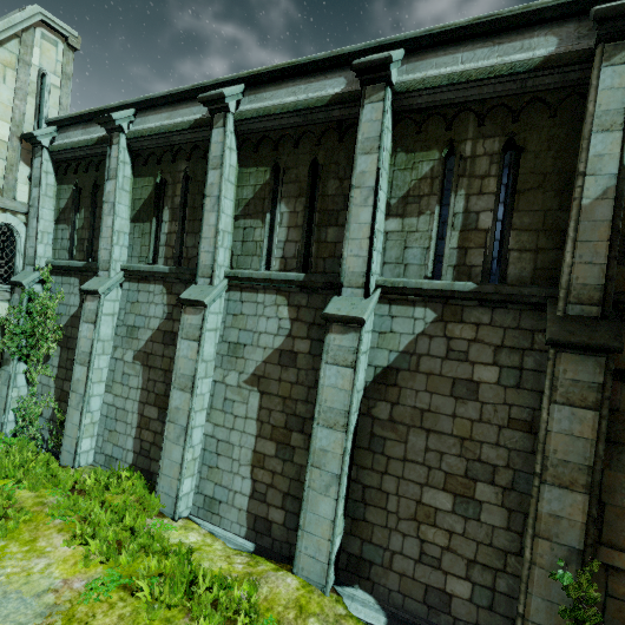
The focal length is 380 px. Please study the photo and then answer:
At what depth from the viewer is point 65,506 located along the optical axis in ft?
26.0

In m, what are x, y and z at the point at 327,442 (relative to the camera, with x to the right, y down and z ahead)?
(0.27, 2.37, 6.72)

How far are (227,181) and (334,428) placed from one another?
19.5 ft

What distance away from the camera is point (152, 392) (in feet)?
31.6

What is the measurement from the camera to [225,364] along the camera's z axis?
342 inches

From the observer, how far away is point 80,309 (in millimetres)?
11463

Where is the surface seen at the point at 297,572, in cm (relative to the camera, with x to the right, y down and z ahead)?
(-26, 474, 667)

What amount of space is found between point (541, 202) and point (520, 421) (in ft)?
11.6

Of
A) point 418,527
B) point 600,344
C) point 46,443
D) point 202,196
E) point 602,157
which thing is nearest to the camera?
point 600,344

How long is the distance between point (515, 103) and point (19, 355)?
14319 millimetres

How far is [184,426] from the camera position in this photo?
8306mm

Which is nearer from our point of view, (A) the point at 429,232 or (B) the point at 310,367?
(A) the point at 429,232

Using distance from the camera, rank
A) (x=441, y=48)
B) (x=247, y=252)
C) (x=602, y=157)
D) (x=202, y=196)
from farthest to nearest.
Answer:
1. (x=202, y=196)
2. (x=247, y=252)
3. (x=441, y=48)
4. (x=602, y=157)

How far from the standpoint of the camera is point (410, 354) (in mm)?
6770

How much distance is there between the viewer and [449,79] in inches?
259

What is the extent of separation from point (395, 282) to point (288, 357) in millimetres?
2726

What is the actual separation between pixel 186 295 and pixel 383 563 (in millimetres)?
6695

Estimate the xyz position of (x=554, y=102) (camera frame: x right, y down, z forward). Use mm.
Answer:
(3851, -3323, 6034)

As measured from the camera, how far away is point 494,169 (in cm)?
641

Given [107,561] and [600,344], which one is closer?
[600,344]

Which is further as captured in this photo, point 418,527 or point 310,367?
point 310,367

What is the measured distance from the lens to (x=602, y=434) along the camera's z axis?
193 inches

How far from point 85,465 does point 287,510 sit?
6.21 meters
